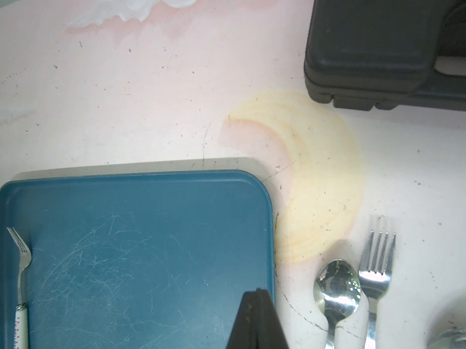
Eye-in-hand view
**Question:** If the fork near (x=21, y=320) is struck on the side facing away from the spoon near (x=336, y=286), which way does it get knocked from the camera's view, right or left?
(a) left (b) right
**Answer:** (b) right

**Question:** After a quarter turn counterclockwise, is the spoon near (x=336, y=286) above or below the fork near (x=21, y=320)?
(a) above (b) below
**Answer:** (a) above

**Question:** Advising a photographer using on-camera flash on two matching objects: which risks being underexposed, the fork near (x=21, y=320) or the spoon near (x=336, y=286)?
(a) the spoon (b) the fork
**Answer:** (b) the fork

